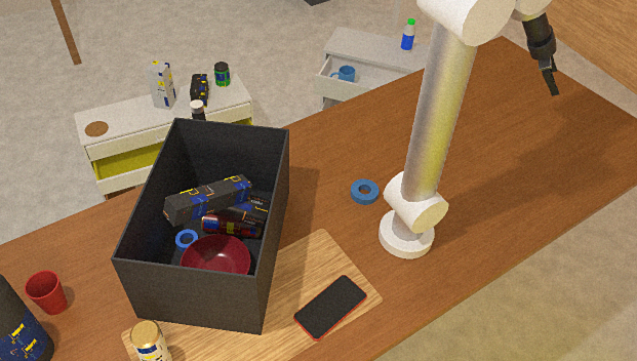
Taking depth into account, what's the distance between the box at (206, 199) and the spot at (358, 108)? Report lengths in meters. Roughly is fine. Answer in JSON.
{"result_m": 0.7}

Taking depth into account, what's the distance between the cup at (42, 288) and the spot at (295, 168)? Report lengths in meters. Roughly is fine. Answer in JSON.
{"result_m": 0.7}

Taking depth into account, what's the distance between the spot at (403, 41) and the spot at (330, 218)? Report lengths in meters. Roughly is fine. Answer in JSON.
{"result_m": 1.2}

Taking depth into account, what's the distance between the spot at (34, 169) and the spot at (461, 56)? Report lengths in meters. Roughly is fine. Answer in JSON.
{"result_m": 2.3}

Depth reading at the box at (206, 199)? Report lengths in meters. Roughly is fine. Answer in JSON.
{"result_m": 1.0}

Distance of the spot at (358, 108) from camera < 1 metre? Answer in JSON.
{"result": false}

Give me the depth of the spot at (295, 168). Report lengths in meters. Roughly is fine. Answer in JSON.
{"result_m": 1.4}

